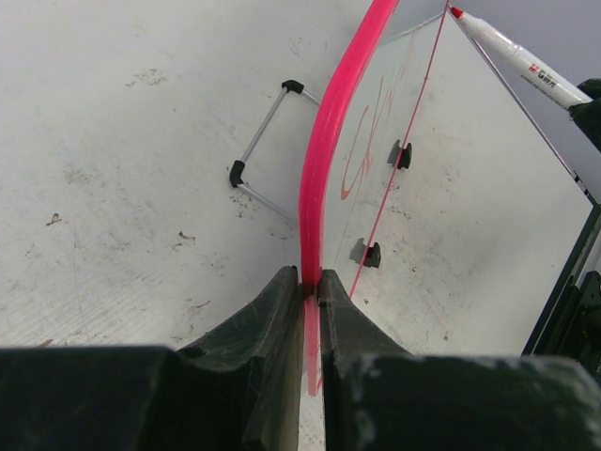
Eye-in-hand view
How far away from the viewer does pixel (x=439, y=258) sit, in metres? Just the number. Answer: 0.474
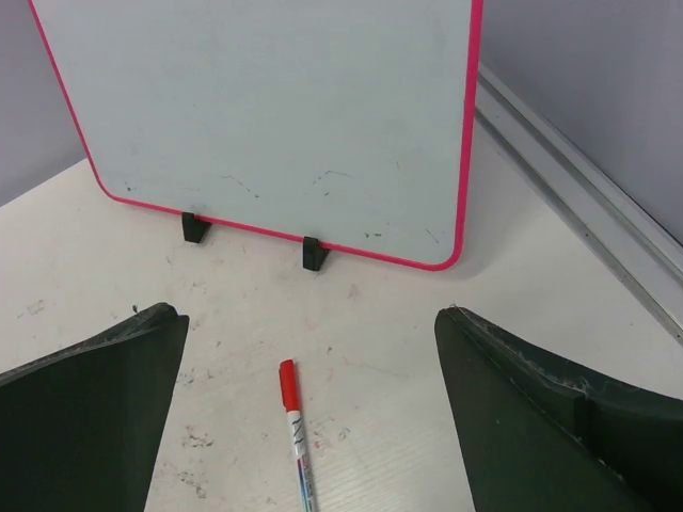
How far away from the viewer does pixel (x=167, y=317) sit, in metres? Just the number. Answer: 0.129
